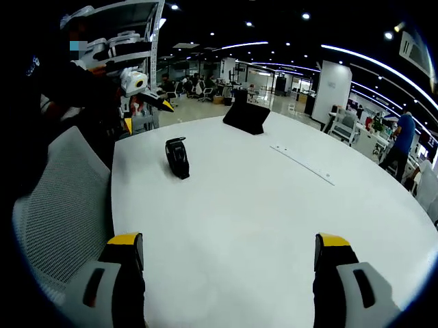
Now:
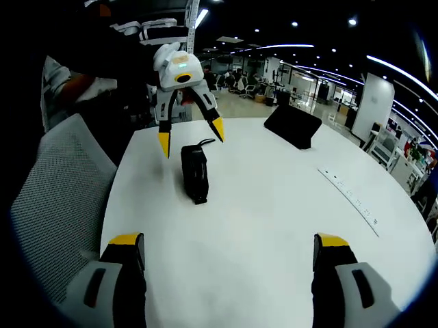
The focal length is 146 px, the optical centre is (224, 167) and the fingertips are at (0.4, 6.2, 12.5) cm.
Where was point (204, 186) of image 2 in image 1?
[185, 166]
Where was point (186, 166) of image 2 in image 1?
[171, 154]
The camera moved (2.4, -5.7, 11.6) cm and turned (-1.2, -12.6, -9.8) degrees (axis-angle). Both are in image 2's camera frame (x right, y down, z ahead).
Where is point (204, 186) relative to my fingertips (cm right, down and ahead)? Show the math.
Match in image 1: (185, 166)
Lens distortion: small
Corrected for the turn = (185, 166) rotated by (1.2, 12.6, 9.8) degrees = (219, 159)
Parallax in y = 159 − 186 = -27 px
Pixels from centre = 159 − 167 = -8 px
Depth = (focal length × move down − pixels from centre × move ahead) / parallax = (146 × (-5.7) − (-8) × 11.6) / (-27) = (-832.2 − (-92.8)) / (-27) = -739.4 / (-27) = 27.4 cm
Right of the camera = (x − centre x) × depth / focal length = (204 − 224) × 27.4 / 146 = -3.8 cm
Down from the camera = (y − centre y) × depth / focal length = (186 − 167) × 27.4 / 146 = 3.6 cm
From the fingertips = (right, down, depth) − fingertips = (-3.8, 3.6, 27.4) − (0.4, 6.2, 12.5) = (-4.2, -2.6, 14.9) cm
Would closing now pinch that exact spot? no
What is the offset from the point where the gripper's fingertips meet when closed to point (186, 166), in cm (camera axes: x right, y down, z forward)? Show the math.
Match in image 1: (171, 154)
Lens distortion: too large to triangulate
Depth by eye ≈ 25.7 cm
Right of the camera ≈ -6.8 cm
Down from the camera ≈ -0.3 cm
From the fingertips = (right, down, depth) − fingertips = (-6.8, -0.3, 25.7) − (0.4, 6.2, 12.5) = (-7.2, -6.5, 13.2) cm
Would closing now pinch that exact spot? no
